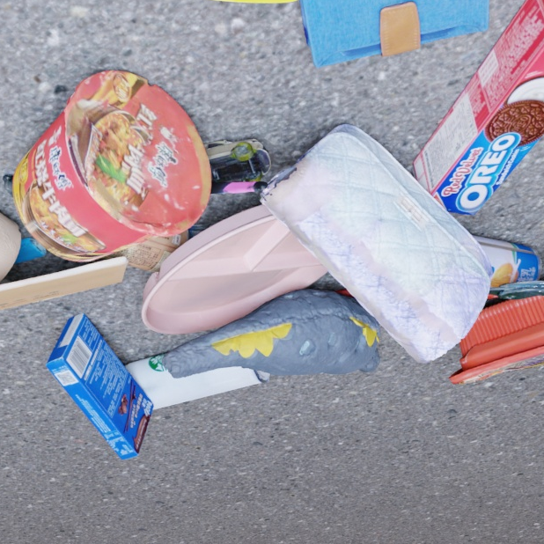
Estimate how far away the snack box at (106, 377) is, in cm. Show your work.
Edge pixels: (61, 333), (143, 437)
True span ≈ 15.3 cm
Span in the image = √((143 − 61)² + (437 − 333)²) = 132 px
Focal length ≈ 810 px
Depth = focal length × true span / span in the image = 810 × 15.3 / 132 = 93.9 cm
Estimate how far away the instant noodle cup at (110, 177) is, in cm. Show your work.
Edge pixels: (12, 176), (210, 175)
True span ≈ 16.0 cm
Span in the image = √((210 − 12)² + (176 − 175)²) = 198 px
Depth = focal length × true span / span in the image = 810 × 16.0 / 198 = 65.5 cm
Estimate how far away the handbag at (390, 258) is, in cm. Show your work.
Edge pixels: (304, 154), (471, 327)
True span ≈ 20.1 cm
Span in the image = √((471 − 304)² + (327 − 154)²) = 240 px
Depth = focal length × true span / span in the image = 810 × 20.1 / 240 = 67.8 cm
